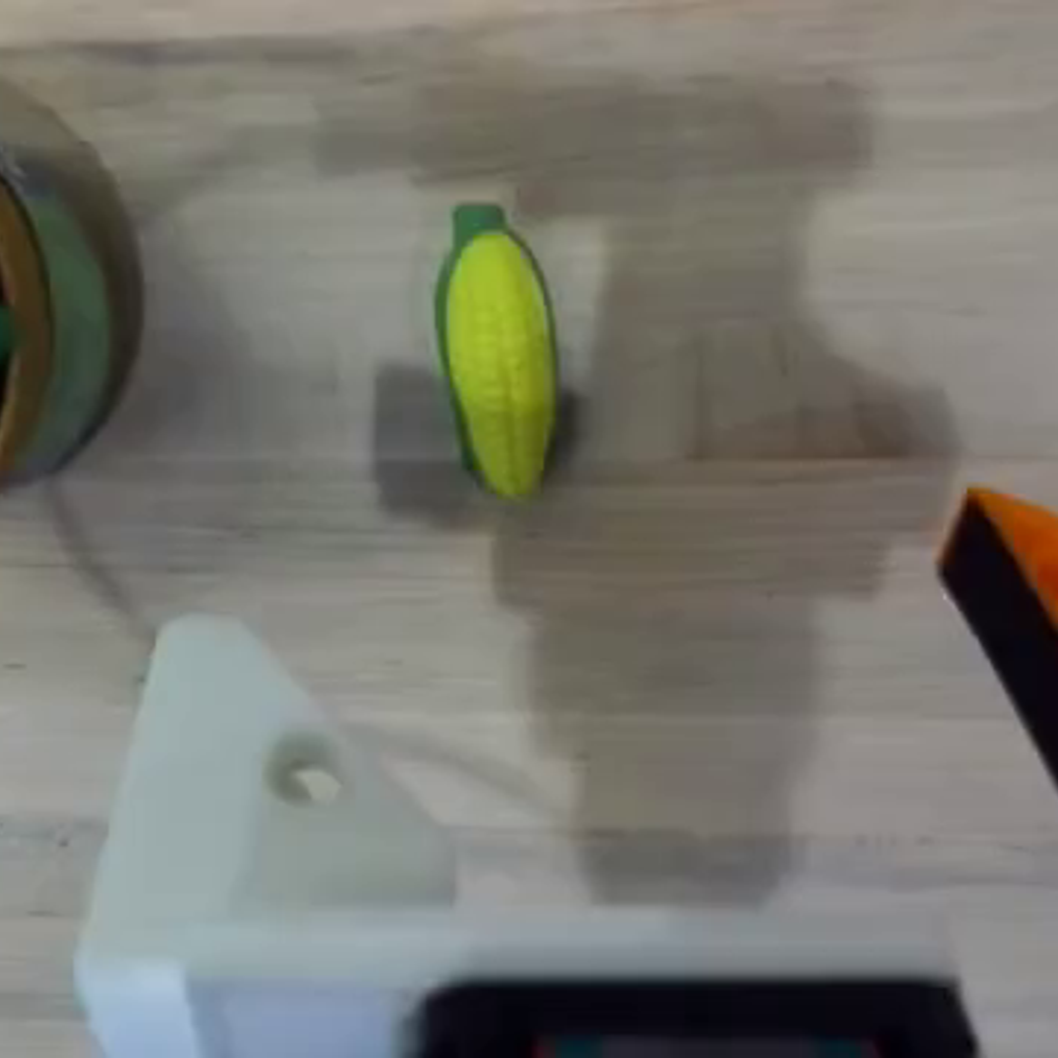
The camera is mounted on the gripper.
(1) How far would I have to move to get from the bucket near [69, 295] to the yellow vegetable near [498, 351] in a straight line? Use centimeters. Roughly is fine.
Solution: 13 cm
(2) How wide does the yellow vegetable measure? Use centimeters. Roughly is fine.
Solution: 4 cm
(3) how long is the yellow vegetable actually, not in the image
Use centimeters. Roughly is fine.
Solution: About 9 cm.
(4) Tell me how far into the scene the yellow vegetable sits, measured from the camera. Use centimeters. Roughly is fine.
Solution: Approximately 33 cm.
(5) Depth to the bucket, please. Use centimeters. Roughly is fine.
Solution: The depth is 32 cm.
